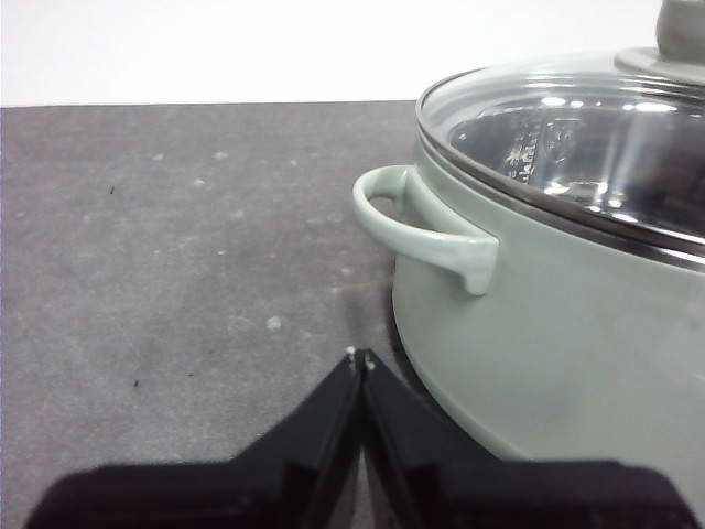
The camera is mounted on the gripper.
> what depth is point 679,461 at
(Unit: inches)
Roughly 6.6 inches
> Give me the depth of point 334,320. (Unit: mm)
Roughly 331 millimeters
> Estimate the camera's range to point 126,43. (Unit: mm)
Roughly 677 millimeters
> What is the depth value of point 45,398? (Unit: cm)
Roughly 27.1 centimeters
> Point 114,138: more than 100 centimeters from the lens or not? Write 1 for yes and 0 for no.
0
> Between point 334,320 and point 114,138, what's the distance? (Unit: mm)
Roughly 427 millimeters
